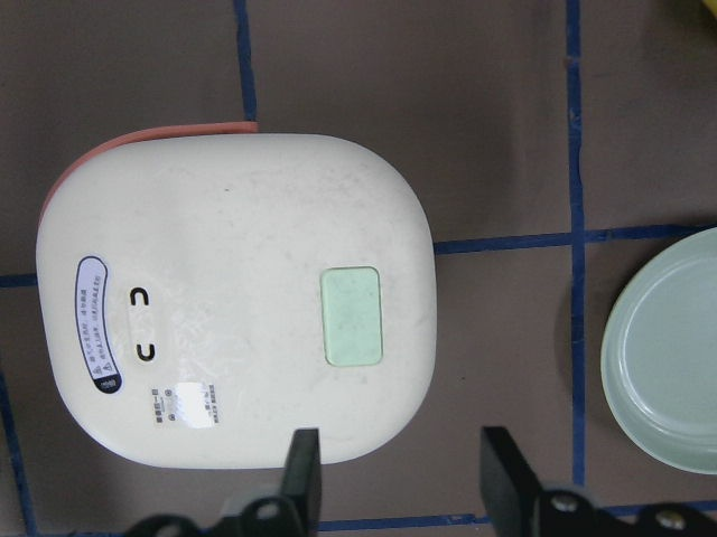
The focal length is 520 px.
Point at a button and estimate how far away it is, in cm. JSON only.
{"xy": [351, 317], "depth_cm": 22.6}
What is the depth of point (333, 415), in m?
0.235
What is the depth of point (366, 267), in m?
0.224
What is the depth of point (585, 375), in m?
0.421
